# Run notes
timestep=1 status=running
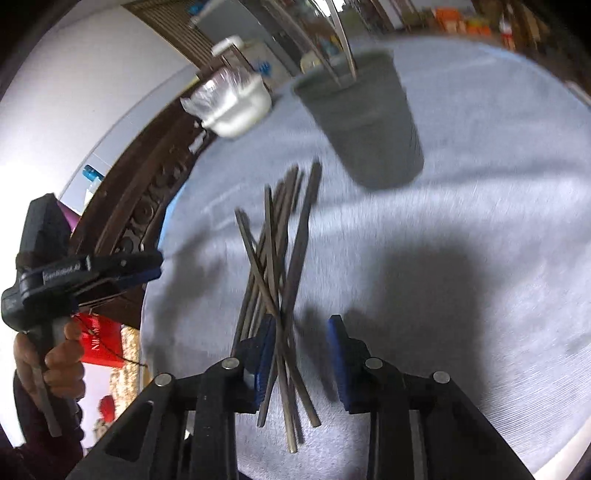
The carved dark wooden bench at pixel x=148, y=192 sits 46.3 cm from the camera.
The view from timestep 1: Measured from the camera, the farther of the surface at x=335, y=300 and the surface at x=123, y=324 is the surface at x=123, y=324.
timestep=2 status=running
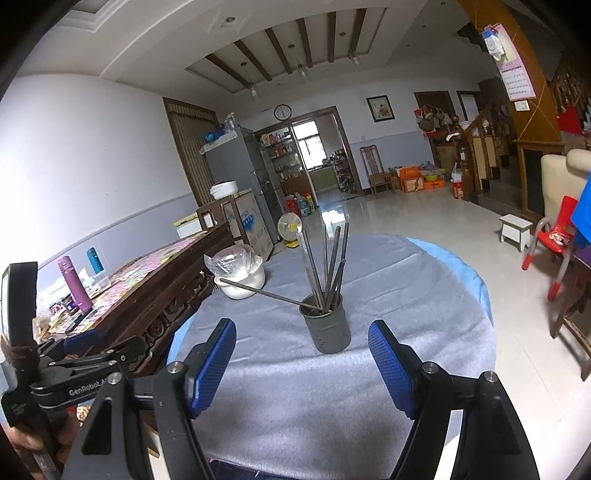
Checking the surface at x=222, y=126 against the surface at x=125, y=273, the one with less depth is the surface at x=125, y=273.
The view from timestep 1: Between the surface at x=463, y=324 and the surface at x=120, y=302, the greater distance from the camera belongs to the surface at x=120, y=302.
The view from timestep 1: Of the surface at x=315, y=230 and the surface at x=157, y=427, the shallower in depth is the surface at x=157, y=427.
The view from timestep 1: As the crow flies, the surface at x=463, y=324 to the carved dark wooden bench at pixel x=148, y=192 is 63.1 cm.
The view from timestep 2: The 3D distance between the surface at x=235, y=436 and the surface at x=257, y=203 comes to 291.2 cm.
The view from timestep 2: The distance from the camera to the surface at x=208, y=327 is 62.4 cm.
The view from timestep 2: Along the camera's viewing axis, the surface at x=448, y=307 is 38.1 cm out.
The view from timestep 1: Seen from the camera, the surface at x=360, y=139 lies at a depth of 12.8 cm.
